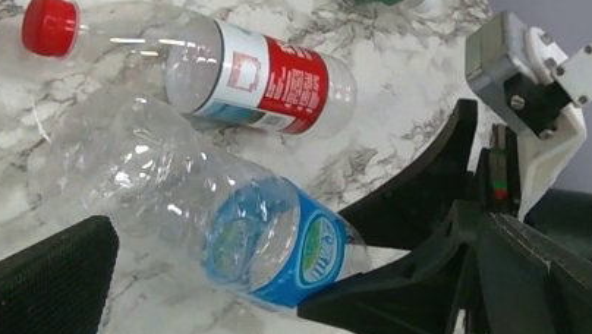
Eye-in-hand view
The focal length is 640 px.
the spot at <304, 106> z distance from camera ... 43.2 centimeters
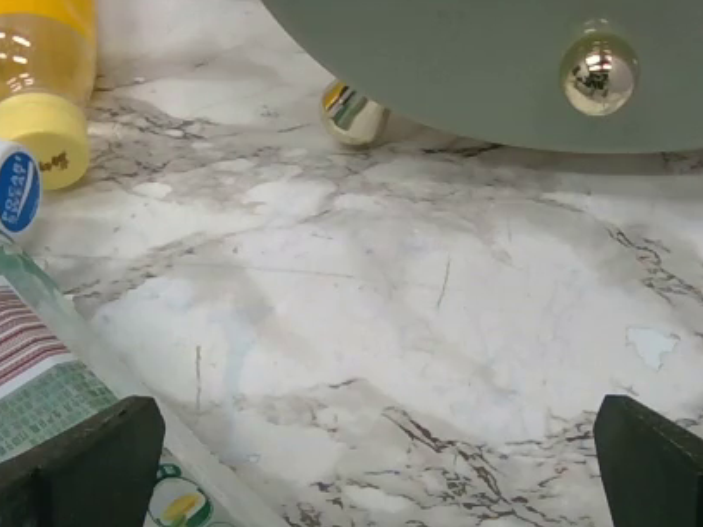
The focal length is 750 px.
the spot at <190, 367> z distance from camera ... 23.0 centimeters
